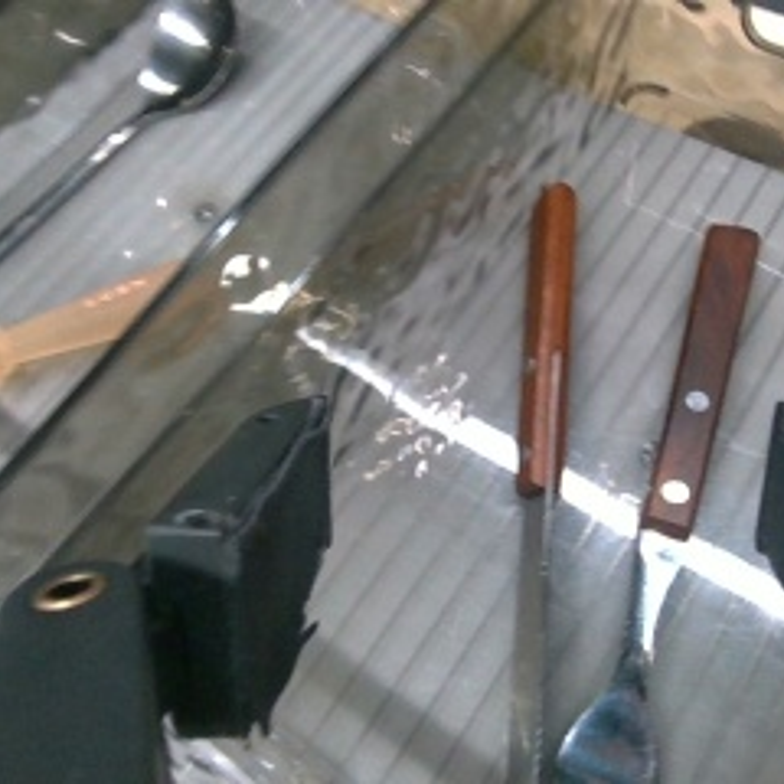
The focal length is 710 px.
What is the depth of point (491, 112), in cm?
18.0
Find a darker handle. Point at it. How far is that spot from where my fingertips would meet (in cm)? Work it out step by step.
Where the fingertips would meet: at (532, 433), depth ≈ 11.2 cm
Darker handle: at (733, 243), depth ≈ 21.2 cm
Ahead = object depth − fingertip depth = 21.2 − 11.2 = 10.0 cm
Right of the fingertips ≈ 6.8 cm
Down from the fingertips ≈ -5.1 cm
Straight-line distance = √(ahead² + right² + down²) = √(10.0² + 6.8² + (-5.1)²) = 13.1 cm
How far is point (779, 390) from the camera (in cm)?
20.3
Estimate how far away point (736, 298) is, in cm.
20.5
